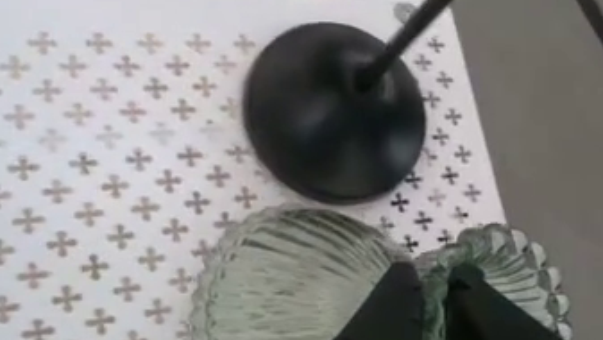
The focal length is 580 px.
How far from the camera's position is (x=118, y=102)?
0.196m

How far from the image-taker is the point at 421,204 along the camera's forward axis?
216 mm

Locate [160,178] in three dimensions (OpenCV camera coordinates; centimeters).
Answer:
(-4.4, 0.3, 19.3)

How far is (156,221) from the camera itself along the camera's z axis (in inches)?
7.42

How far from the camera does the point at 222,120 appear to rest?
0.205 m

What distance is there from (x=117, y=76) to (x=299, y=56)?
5.9cm

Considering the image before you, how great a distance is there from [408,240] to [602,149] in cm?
157.2

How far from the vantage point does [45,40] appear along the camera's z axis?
0.642 ft

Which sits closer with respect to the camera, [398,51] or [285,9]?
[398,51]

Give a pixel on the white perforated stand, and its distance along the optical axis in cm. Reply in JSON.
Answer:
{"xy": [16, 188], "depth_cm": 18.0}

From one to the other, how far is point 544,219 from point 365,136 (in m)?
1.378

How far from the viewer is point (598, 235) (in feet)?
4.797

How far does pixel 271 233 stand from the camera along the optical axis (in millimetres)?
180

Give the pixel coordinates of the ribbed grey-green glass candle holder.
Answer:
(296,305)

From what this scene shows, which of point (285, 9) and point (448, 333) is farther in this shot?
point (285, 9)

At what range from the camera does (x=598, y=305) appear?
1.396 meters

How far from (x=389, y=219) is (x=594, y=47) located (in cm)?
173.3

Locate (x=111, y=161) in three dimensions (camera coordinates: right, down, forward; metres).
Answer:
(-0.058, -0.002, 0.190)

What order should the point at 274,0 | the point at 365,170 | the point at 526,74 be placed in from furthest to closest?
1. the point at 526,74
2. the point at 274,0
3. the point at 365,170
